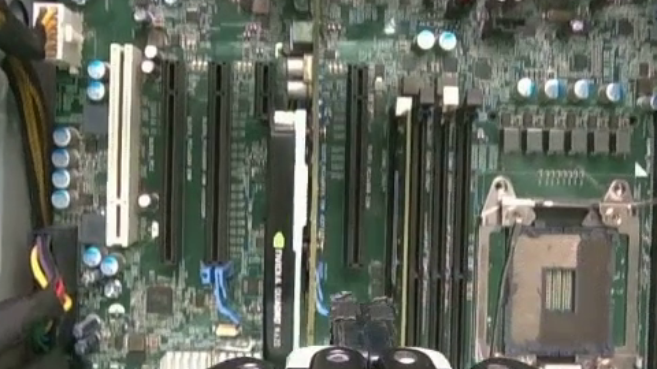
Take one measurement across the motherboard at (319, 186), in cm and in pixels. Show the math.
Physical size ≈ 27.0 cm
Opposite edges: (56, 192), (655, 180)
Size in pixels = √((655 - 56)² + (192 - 180)²) = 599 px
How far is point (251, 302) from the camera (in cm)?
24.1
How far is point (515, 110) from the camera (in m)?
0.246
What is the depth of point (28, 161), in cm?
22.8
